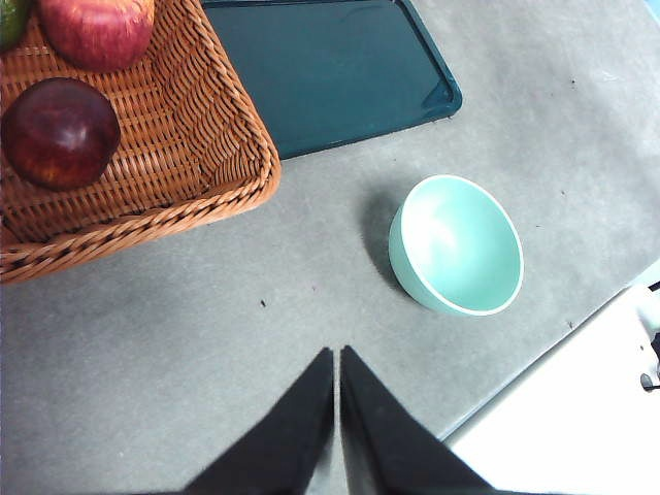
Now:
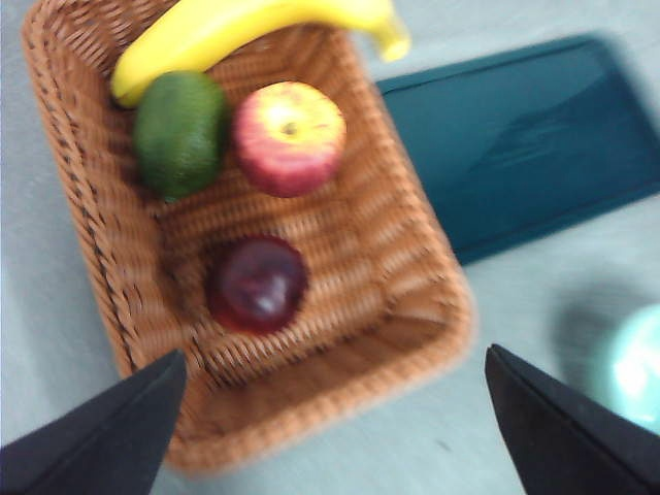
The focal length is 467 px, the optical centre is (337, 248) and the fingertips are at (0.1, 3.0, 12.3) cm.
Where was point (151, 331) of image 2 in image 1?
out of view
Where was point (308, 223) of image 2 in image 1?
[123, 103]
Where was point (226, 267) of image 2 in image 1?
[25, 99]
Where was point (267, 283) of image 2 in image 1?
[70, 113]
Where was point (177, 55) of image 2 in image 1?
out of view
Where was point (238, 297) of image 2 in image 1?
[37, 124]
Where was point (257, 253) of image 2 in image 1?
[60, 86]
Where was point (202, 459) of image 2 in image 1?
out of view
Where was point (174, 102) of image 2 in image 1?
out of view
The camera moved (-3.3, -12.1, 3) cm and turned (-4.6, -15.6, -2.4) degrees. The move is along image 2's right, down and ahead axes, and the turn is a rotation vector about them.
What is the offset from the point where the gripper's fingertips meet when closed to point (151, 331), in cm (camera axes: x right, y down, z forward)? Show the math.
Match in image 1: out of view, so can't triangulate
Depth by eye ≈ 26.2 cm
Right of the camera = (x - centre x) · depth / focal length = (151 - 337) · 26.2 / 467 = -10.4 cm
Down from the camera = (y - centre y) · depth / focal length = (331 - 248) · 26.2 / 467 = 4.7 cm
From the fingertips = (right, down, depth) - fingertips = (-10.4, 4.7, 26.2) - (0.1, 3.0, 12.3) = (-10.5, 1.7, 13.9) cm
Between the fingers? no
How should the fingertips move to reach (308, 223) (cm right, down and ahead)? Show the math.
Match in image 1: (123, 103)
Lens distortion: small
Without the rotation = (123, 103) rotated by (4.6, 15.6, 2.4) degrees = (266, 68)
Shift in y = 68 - 223 = -155 px
Pixels from centre = 68 - 248 = -180 px
Depth = (focal length · move down - pixels from centre · move ahead) / shift = (467 · (-12.1) - (-180) · 3) / (-155) = (-5650.7 - (-540)) / (-155) = -5110.7 / (-155) = 33.0 cm
Right of the camera = (x - centre x) · depth / focal length = (308 - 337) · 33.0 / 467 = -2.0 cm
Down from the camera = (y - centre y) · depth / focal length = (223 - 248) · 33.0 / 467 = -1.8 cm
From the fingertips = (right, down, depth) - fingertips = (-2.0, -1.8, 33.0) - (0.1, 3.0, 12.3) = (-2.1, -4.8, 20.7) cm
Between the fingers? no
